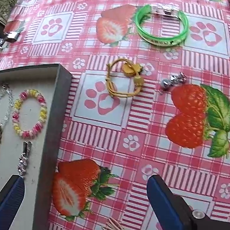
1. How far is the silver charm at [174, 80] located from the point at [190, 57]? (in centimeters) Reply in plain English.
The point at [190, 57] lies at a distance from the silver charm at [174, 80] of about 4.4 centimeters.
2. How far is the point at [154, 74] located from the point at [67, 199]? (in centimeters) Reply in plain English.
The point at [67, 199] lies at a distance from the point at [154, 74] of about 19.7 centimeters.
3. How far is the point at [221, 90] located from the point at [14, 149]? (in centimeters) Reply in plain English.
The point at [14, 149] lies at a distance from the point at [221, 90] of about 30.6 centimeters.
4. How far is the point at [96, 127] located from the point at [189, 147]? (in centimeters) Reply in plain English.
The point at [189, 147] lies at a distance from the point at [96, 127] of about 11.7 centimeters.
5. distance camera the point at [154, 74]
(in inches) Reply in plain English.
The point at [154, 74] lies at roughly 8.9 inches from the camera.
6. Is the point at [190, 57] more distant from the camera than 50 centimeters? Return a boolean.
false
